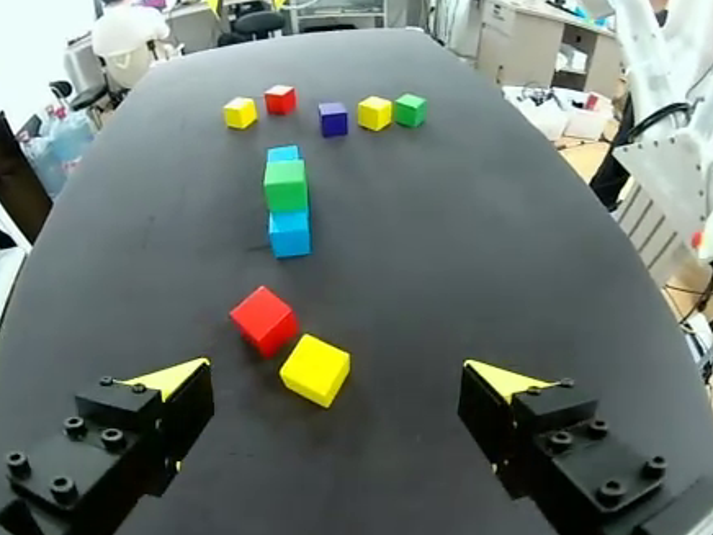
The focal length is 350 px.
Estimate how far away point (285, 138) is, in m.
0.407
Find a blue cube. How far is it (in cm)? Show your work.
Location: (288, 228)
Opposite edges: (287, 213), (291, 255)
Span in pixels = sqrt((291 - 287)^2 + (255 - 213)^2) = 42 px
Physical span ≈ 3.4 cm
Distance from the camera = focal length * physical span / span in pixels = 350 * 3.4 / 42 = 28.3 cm
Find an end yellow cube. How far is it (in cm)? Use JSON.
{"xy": [241, 110], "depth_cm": 40.9}
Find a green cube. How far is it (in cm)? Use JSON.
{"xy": [283, 175], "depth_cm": 26.2}
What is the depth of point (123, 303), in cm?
25.6
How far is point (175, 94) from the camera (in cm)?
54.5
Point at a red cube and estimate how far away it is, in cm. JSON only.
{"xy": [265, 321], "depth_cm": 21.5}
